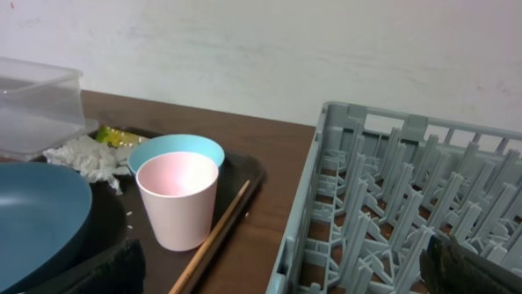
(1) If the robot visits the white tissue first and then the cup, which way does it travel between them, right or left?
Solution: right
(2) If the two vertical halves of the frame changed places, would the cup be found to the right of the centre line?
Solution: yes
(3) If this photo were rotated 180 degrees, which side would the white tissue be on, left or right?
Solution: right
